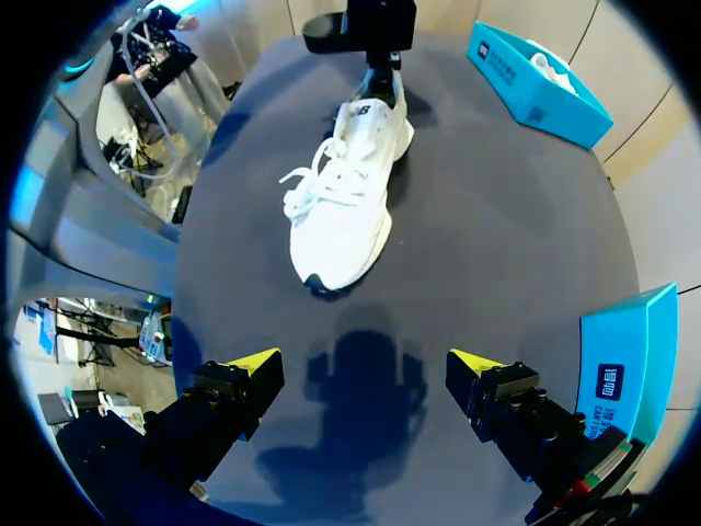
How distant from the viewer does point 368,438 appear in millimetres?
221

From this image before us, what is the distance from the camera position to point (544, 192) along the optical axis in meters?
0.30

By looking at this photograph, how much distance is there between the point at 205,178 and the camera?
31.5 cm

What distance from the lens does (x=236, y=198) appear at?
0.30 m

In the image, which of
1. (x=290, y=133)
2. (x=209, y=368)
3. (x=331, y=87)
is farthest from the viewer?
(x=331, y=87)

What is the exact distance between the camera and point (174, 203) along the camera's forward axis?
0.79m

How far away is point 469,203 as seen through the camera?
0.957 ft

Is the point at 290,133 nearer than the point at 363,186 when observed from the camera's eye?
No

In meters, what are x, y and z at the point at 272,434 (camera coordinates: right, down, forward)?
(-0.120, 0.211, 0.221)

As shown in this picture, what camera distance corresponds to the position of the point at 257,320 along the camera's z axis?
257 millimetres

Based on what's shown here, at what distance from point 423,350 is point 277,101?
518 mm

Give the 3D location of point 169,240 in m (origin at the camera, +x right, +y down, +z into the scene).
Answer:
(-0.597, -0.088, 0.506)

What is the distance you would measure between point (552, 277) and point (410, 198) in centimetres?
24.8

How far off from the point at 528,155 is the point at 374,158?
13.07 inches

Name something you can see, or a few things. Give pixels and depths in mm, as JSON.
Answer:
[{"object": "shoe", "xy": [345, 209], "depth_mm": 218}]

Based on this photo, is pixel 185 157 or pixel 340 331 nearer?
pixel 340 331

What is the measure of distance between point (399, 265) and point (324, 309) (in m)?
0.10

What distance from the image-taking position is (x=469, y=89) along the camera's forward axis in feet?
1.20
